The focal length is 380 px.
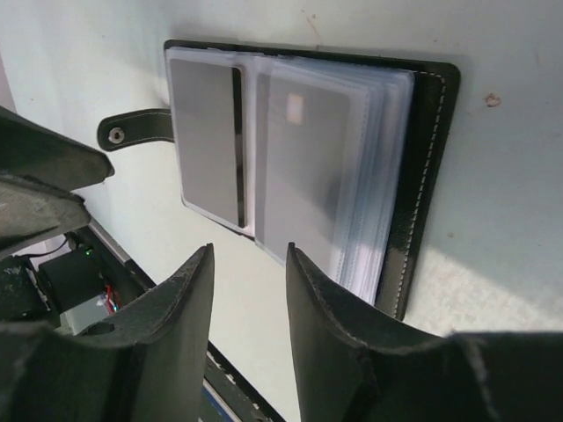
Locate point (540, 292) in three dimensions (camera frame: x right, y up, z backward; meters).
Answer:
(0.081, -0.026, -0.124)

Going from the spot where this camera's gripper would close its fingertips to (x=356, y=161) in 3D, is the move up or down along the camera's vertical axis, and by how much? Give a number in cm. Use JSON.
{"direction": "up", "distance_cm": 3.5}

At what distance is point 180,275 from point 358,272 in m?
0.081

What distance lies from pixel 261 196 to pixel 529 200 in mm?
108

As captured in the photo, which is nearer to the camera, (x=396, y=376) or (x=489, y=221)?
(x=396, y=376)

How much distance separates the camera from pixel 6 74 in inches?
19.26

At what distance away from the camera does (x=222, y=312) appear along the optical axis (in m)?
0.285

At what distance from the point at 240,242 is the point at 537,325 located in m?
0.152

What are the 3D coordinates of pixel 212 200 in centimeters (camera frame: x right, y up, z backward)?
(-4.1, 0.6, -22.2)

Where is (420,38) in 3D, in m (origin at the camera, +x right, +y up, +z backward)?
(0.044, 0.055, -0.122)

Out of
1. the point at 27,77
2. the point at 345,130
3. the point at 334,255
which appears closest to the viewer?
the point at 345,130

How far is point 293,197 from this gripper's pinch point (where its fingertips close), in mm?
35

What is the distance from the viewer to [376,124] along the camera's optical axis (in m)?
0.130

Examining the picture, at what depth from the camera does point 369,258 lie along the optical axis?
0.509 ft

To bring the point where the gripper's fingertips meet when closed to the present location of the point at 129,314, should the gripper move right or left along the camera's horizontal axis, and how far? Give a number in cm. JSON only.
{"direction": "left", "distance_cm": 2.0}

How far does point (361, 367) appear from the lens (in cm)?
4.9

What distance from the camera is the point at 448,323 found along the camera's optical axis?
0.151 metres

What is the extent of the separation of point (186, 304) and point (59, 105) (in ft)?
1.260

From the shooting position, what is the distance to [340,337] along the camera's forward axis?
6.7 cm

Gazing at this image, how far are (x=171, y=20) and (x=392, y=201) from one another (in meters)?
0.156

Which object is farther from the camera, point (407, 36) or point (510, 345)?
point (407, 36)

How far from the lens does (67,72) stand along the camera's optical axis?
1.098 feet

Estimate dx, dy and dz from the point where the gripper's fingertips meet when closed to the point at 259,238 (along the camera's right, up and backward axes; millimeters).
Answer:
(1, 2, -51)

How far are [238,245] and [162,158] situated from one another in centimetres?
8.8

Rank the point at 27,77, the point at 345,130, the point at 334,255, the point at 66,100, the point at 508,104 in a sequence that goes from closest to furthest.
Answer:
the point at 508,104 → the point at 345,130 → the point at 334,255 → the point at 66,100 → the point at 27,77

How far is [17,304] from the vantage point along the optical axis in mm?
351

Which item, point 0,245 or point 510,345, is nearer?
point 510,345
